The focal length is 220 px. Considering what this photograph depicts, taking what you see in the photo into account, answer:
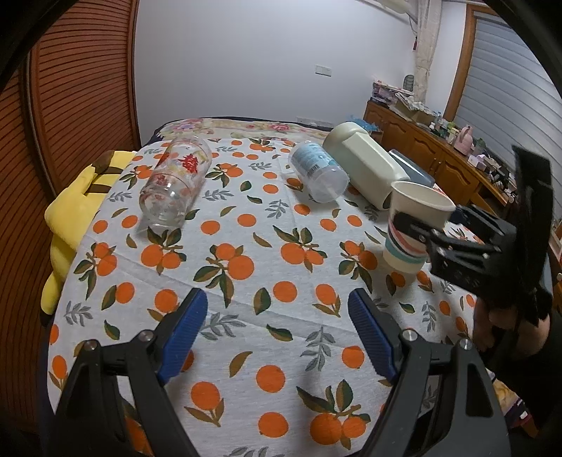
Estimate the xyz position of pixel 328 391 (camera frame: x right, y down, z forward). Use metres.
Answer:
(0.036, 0.115, 0.125)

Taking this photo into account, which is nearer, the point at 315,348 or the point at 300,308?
the point at 315,348

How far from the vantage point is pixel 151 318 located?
5.53 inches

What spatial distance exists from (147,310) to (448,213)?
0.900 feet

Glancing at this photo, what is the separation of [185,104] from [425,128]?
2217mm

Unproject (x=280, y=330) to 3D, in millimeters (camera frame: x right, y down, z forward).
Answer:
(1, 75, 156)

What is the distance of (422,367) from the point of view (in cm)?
5.2

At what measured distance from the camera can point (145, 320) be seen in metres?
0.138

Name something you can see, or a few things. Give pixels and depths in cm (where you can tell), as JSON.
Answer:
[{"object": "cream cup", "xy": [361, 165], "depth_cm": 27.6}, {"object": "yellow plush toy", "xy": [77, 218]}, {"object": "clear flowered glass", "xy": [175, 183]}, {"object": "wooden sideboard", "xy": [438, 154], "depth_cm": 120.6}, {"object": "blue label", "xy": [312, 158], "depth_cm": 26.4}]

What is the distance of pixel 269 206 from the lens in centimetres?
25.9

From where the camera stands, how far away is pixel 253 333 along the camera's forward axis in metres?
0.151

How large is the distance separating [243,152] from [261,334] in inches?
11.83

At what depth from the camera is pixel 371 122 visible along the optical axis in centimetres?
193.9

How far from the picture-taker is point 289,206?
266 millimetres

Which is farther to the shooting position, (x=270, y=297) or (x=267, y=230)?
(x=267, y=230)

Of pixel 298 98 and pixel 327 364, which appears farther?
pixel 298 98

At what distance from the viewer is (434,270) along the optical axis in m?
0.122

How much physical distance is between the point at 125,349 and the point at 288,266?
0.159 meters
